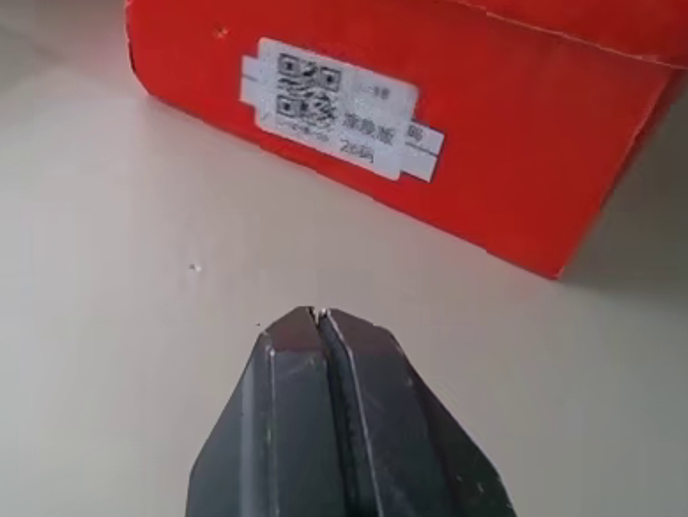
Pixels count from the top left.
[INFO] point x=411, y=378 depth value (cm): 7.7
[INFO] camera-nearest of point x=129, y=303 and point x=455, y=438: point x=455, y=438
[INFO] point x=129, y=303–point x=538, y=239 distance (cm): 10.8
